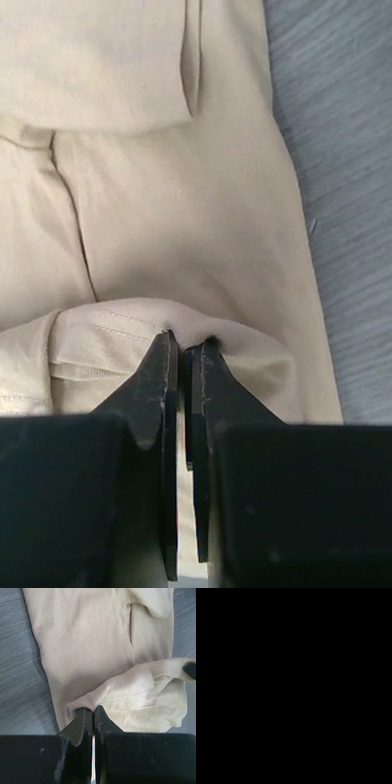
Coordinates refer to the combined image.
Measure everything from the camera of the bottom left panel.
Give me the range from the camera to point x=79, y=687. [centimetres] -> approx. 18.5cm
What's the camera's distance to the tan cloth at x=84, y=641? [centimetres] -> approx. 18.2cm
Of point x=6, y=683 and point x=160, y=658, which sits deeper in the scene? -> point x=160, y=658
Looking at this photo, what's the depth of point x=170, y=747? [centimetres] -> approx. 3.3cm
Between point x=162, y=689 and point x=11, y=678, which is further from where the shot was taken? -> point x=162, y=689
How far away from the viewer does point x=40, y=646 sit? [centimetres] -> approx. 15.8cm
